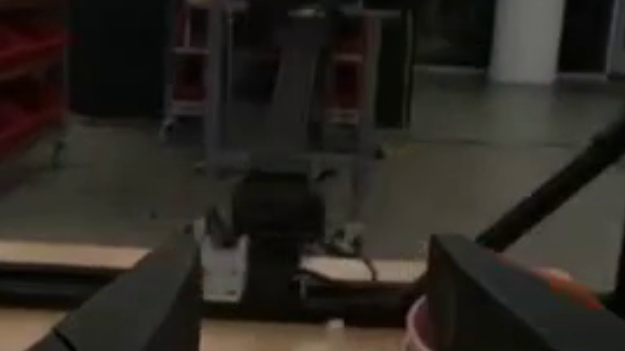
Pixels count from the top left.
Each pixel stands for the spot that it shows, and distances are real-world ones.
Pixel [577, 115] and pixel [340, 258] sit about 4.7 metres from each other.
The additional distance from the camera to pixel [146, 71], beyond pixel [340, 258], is 3.5 metres.
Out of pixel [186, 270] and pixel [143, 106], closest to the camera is pixel [186, 270].
